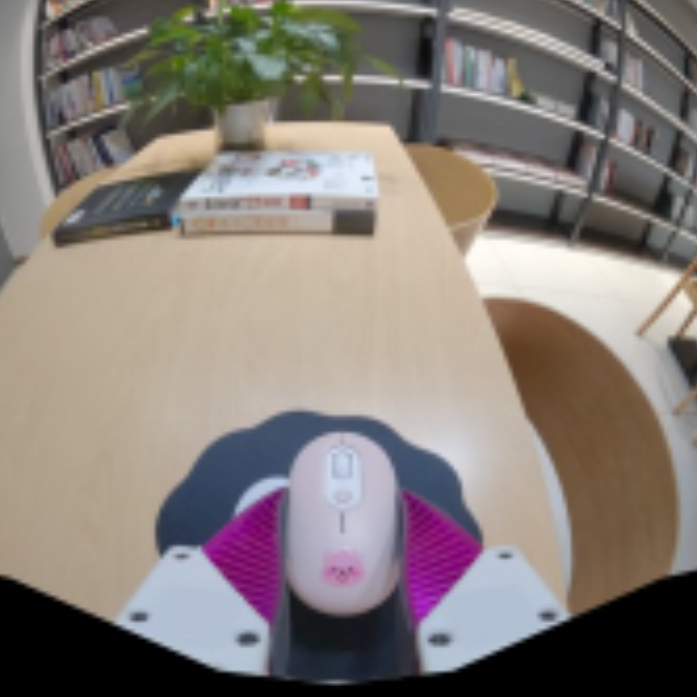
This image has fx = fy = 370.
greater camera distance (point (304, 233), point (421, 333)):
point (304, 233)
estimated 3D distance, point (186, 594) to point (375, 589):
3 inches
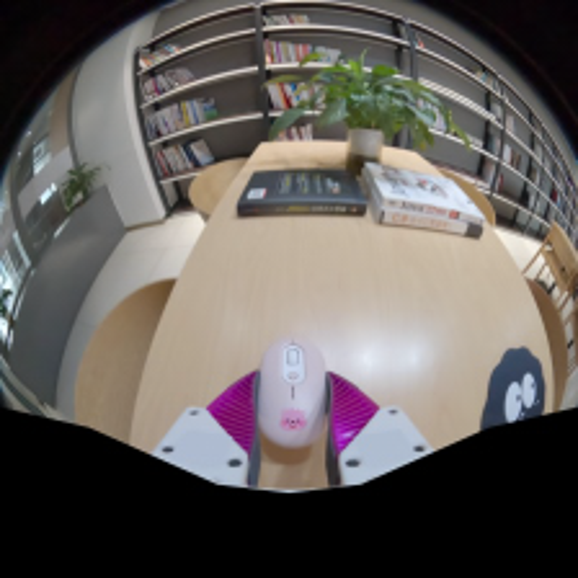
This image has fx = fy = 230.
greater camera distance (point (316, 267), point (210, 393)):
point (316, 267)
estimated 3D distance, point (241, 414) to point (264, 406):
1 inch
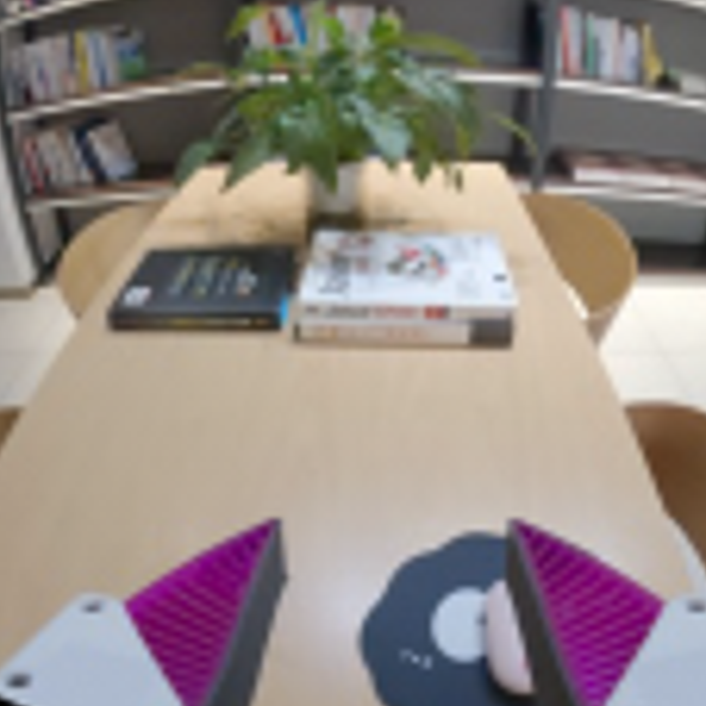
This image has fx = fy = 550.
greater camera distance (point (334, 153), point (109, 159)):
point (109, 159)
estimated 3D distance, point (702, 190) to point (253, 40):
76 inches
